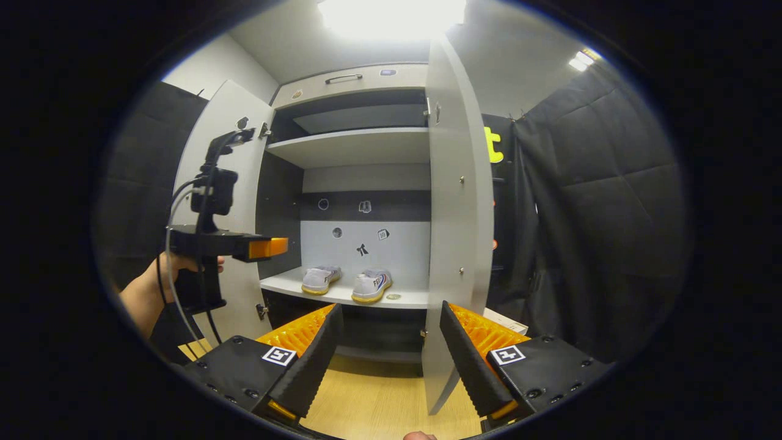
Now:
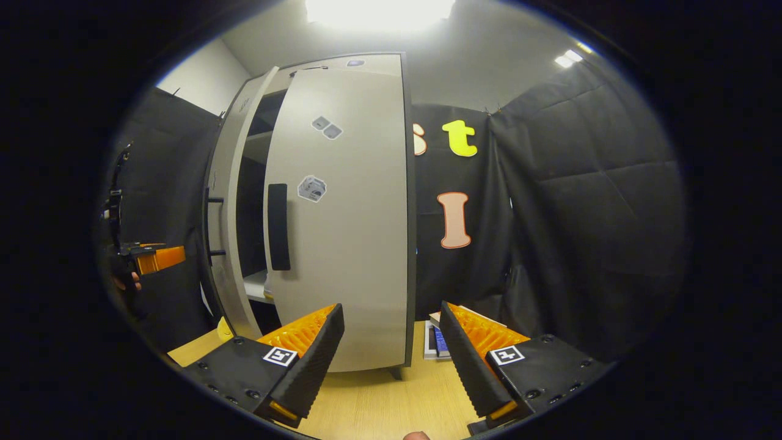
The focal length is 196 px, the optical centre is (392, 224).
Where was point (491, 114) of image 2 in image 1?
[515, 120]
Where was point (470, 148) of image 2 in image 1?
[497, 154]
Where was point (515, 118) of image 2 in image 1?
[538, 124]
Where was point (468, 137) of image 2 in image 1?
[494, 143]
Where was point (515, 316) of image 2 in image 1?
[536, 319]
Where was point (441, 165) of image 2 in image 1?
hidden
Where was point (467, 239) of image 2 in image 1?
[494, 244]
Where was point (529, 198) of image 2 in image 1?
[553, 204]
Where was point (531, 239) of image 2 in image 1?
[554, 244]
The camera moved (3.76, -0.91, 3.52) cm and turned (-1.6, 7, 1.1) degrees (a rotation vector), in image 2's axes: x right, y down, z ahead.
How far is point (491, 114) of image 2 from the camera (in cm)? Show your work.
In image 1: (515, 120)
Lens distortion: too large to triangulate
Depth ≈ 98.1 cm
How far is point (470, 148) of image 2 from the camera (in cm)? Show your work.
In image 1: (497, 154)
Lens distortion: too large to triangulate
Depth ≈ 100.5 cm
